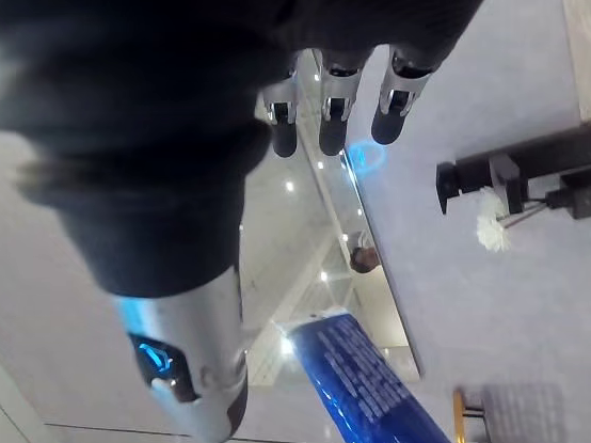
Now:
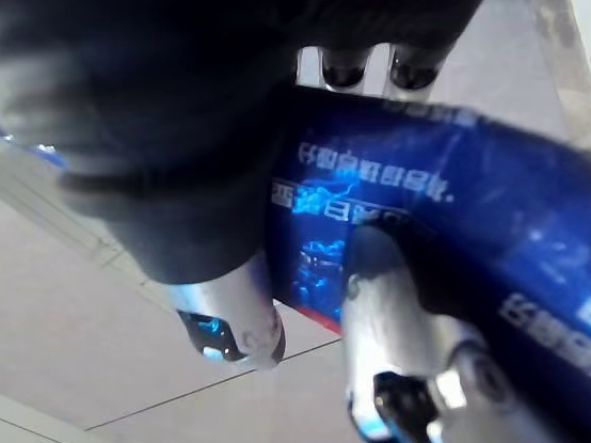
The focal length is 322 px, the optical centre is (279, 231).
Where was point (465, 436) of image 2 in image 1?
out of view
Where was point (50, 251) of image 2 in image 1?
hidden
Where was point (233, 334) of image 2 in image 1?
on the gripper
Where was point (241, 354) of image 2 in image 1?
on the gripper
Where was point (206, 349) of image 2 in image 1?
on the gripper
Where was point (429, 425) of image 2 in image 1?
out of view
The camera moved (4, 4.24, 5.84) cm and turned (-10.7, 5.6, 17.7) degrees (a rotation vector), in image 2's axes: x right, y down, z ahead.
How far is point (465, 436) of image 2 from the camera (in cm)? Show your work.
In image 1: out of view, so can't triangulate
Depth by eye ~ 5.2 cm
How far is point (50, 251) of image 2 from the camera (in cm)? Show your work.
In image 1: hidden, so can't triangulate
Depth by eye ~ 62.8 cm
